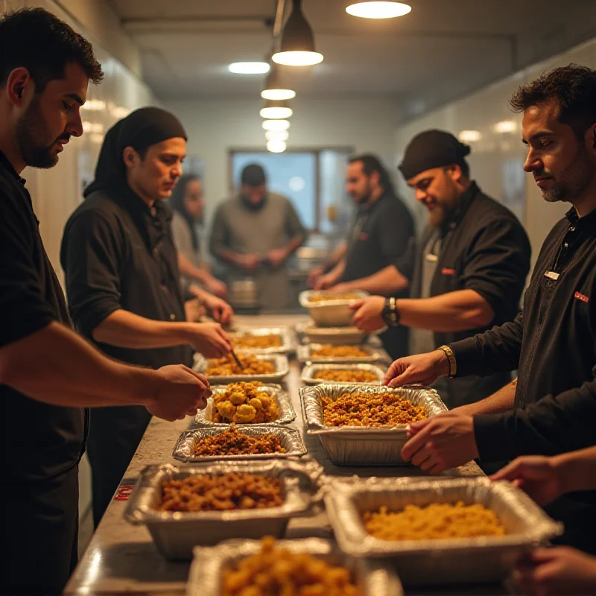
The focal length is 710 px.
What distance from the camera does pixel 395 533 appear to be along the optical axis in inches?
50.0

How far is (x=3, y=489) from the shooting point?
158cm

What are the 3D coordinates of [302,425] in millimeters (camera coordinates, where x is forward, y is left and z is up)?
(2250, -15, -400)

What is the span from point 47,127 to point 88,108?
2.12 m

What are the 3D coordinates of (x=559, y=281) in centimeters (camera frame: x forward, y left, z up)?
(176, -65, 4)

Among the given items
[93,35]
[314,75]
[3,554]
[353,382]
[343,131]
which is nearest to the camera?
[3,554]

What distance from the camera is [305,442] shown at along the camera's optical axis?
2.08m

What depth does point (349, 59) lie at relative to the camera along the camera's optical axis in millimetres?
6004

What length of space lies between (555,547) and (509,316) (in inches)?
61.3

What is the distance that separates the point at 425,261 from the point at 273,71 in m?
1.44

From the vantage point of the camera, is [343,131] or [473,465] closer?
[473,465]

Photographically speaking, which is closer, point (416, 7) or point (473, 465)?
point (473, 465)

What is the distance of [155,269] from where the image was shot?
9.41 feet

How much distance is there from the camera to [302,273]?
739cm

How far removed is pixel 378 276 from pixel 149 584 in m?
3.48

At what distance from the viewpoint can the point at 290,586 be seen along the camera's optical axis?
109 centimetres

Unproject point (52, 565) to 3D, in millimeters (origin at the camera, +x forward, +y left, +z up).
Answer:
(1645, 565, -615)

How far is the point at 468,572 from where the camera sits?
1.23 metres

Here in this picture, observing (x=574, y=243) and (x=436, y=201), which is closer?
(x=574, y=243)

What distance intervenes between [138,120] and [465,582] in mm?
2208

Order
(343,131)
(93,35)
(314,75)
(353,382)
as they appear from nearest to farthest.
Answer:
(353,382) < (93,35) < (314,75) < (343,131)

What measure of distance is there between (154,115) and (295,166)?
610 centimetres

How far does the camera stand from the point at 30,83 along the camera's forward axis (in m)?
1.60
